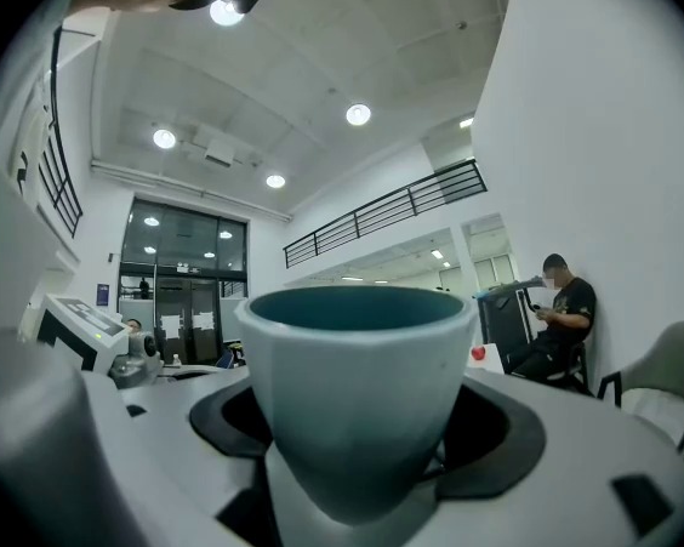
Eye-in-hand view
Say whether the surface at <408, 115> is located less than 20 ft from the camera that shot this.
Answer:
Yes
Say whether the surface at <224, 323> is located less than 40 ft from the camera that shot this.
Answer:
Yes
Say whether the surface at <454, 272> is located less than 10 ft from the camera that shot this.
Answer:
No
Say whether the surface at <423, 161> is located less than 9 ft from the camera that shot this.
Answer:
No
